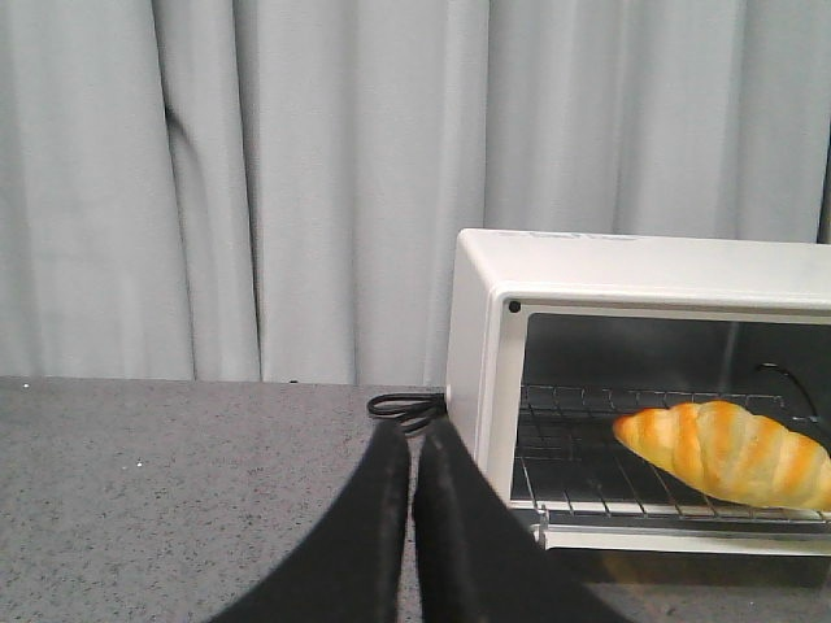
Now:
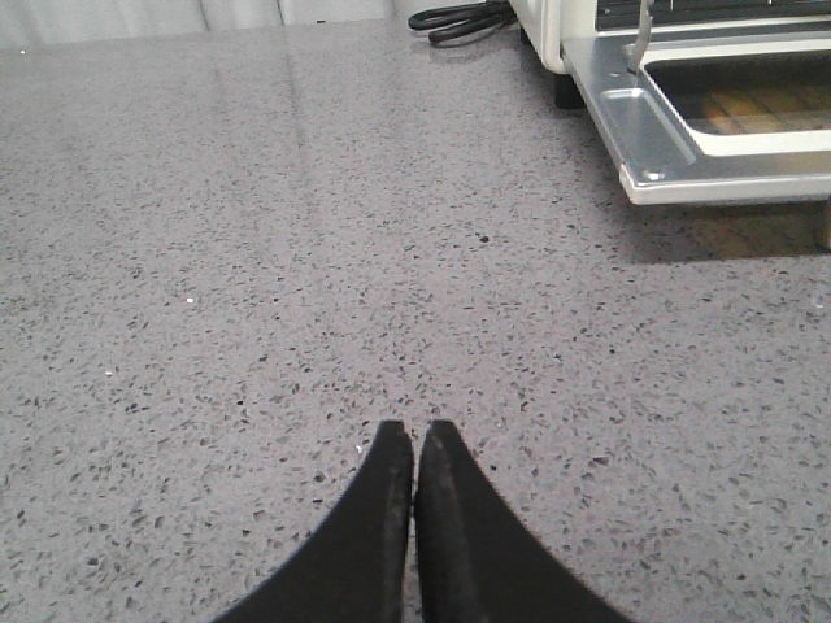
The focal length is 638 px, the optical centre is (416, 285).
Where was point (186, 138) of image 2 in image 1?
[171, 541]
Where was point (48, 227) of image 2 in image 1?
out of view
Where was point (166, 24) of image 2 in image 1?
[160, 368]
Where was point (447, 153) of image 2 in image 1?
hidden
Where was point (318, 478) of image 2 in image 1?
out of view
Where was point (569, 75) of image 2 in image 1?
hidden
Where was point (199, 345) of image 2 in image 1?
out of view
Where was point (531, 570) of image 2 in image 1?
on the gripper
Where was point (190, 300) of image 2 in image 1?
out of view
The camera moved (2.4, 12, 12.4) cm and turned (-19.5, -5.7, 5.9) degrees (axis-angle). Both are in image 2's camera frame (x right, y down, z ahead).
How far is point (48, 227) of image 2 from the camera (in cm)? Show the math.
In image 1: out of view, so can't triangulate
Depth ≈ 30.6 cm
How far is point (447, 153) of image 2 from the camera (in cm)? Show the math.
In image 1: hidden, so can't triangulate
Depth ≈ 34.0 cm
